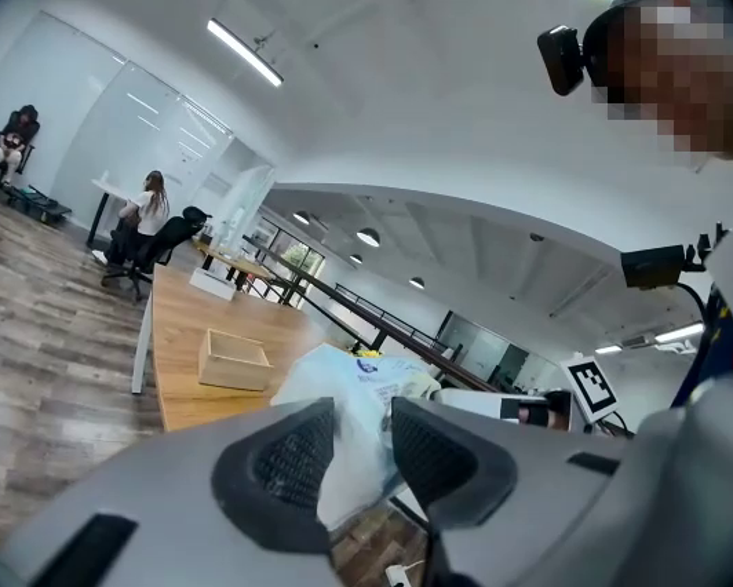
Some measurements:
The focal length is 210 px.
Q1. Point <549, 341> and point <499, 149>: which one is nearer to the camera? Answer in a sentence.
A1. That would be point <499, 149>.

Q2. Point <233, 201> and point <429, 273>: which one is nearer to the camera? Answer in a sentence.
A2. That would be point <233, 201>.

Q3. Point <427, 276> and point <307, 189>: which one is nearer to the camera? Answer in a sentence.
A3. That would be point <307, 189>.

Q4. What's the z-distance of point <277, 137> from the camera? Give it in feet. Answer in a sentence.
A4. The depth is 9.6ft.

Q5. Can you measure point <499, 149> to point <429, 273>? Give it in feet. Answer in a sentence.
A5. That's roughly 17.2ft.

